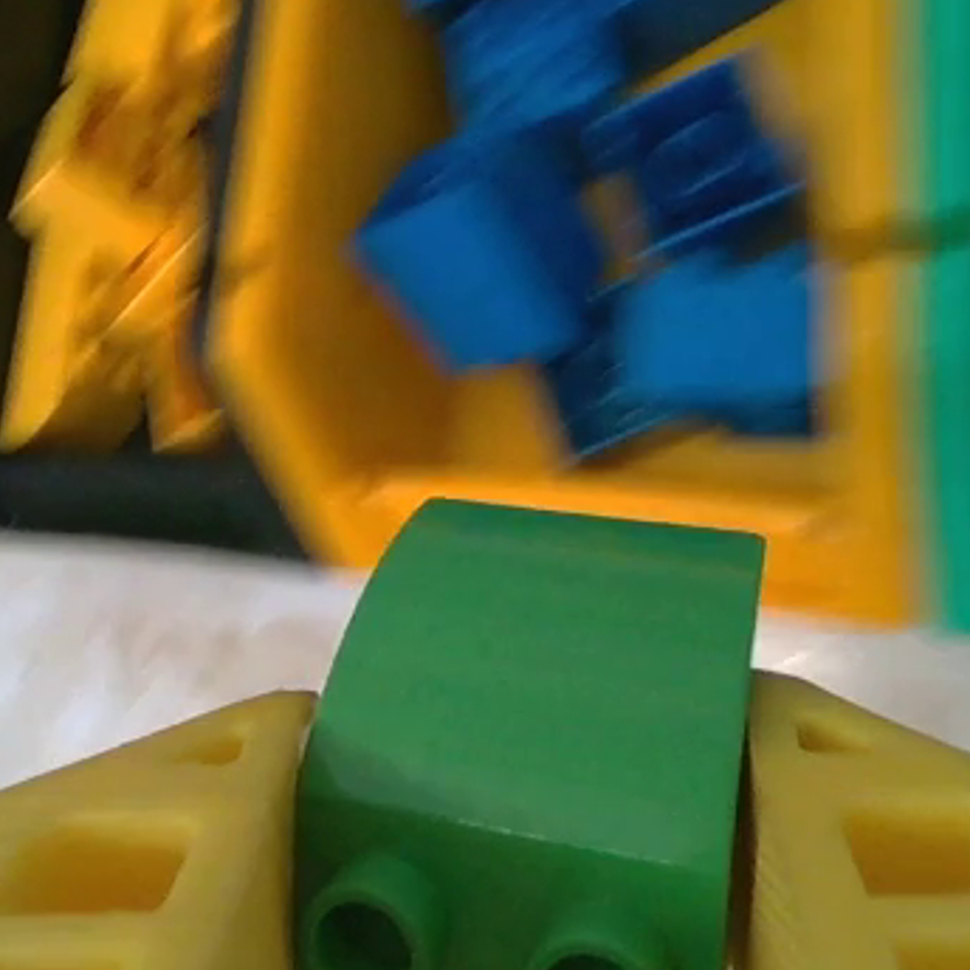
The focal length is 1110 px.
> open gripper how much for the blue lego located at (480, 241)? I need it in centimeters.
About 4.3 cm across.
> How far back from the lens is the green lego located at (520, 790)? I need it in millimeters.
76 mm or so.
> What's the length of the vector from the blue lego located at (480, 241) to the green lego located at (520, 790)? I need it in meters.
Looks like 0.144 m.
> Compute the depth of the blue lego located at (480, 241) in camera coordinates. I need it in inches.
It's 8.3 in away.
